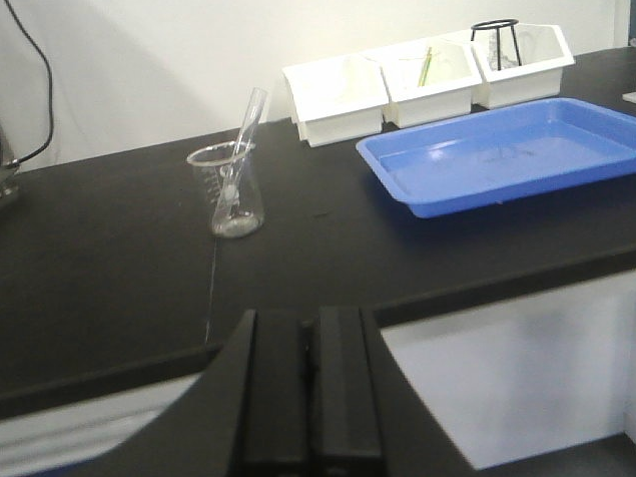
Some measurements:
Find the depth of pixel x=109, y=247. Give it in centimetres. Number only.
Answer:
62.4
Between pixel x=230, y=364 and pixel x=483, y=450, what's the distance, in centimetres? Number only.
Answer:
111.4
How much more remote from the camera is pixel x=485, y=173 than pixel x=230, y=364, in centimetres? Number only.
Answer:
52.6
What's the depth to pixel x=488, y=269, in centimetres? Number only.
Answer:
44.1
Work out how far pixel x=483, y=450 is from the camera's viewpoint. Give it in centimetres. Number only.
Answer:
106.1
